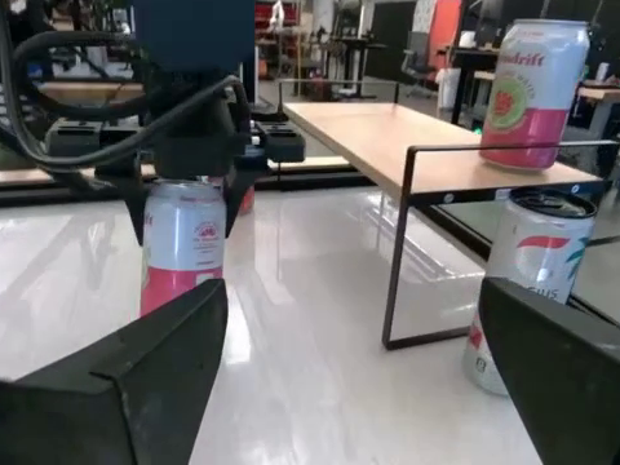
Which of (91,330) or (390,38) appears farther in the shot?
(390,38)

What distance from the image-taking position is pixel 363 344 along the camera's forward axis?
1.230 ft

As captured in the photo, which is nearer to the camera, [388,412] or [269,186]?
[388,412]

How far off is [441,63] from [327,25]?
1.26 m

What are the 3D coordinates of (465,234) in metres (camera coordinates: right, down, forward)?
(0.215, 0.003, 0.573)

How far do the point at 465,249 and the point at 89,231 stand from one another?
49.6 cm

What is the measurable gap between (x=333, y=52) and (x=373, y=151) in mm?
4298

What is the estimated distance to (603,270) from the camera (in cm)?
246.6

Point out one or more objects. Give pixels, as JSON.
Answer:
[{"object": "shelf", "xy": [421, 146]}]

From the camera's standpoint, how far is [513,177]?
1.149 feet

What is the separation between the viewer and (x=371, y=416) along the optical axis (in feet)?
1.00

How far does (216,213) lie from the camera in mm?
317

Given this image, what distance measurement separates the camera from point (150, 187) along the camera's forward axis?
302 mm

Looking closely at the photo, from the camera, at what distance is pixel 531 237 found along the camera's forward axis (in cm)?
27.2

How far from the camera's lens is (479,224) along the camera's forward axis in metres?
0.59

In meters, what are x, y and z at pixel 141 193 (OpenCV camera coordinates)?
(-0.121, -0.028, 0.303)

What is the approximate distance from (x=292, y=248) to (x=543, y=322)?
18.08 inches

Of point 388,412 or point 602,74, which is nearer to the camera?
point 388,412
